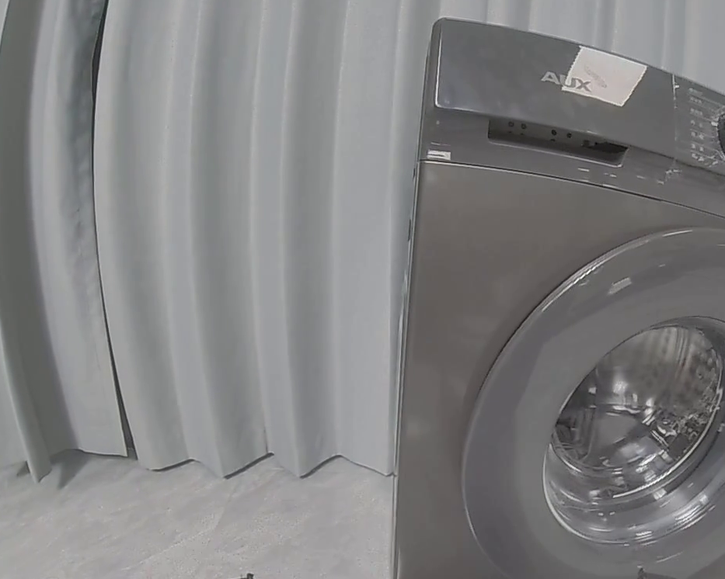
(1) What's the distance from my viewpoint to the point at (640, 486), in centimeters? Return JSON.
Solution: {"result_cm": 44.0}
(2) So how far away from us is the point at (182, 215) in this picture, in centimeters? Return JSON.
Solution: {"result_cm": 86.8}
(3) Depth of the point at (431, 279) from the viewer, in centimeters? Return JSON.
Solution: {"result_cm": 34.5}
